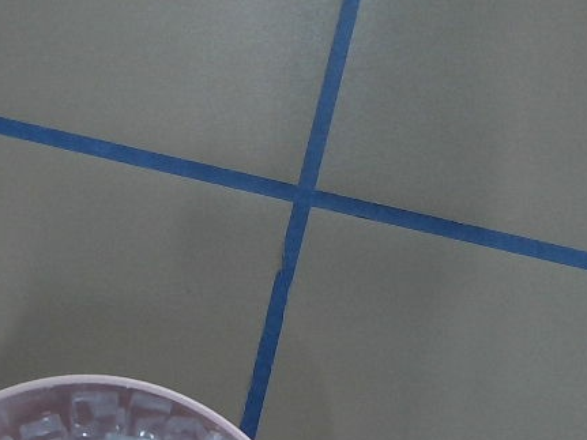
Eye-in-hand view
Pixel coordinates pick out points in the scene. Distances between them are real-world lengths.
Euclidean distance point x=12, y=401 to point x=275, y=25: 25 centimetres
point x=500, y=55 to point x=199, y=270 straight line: 22 centimetres
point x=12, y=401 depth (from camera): 26 centimetres
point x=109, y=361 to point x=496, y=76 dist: 28 centimetres
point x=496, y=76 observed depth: 38 centimetres
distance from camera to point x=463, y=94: 38 centimetres
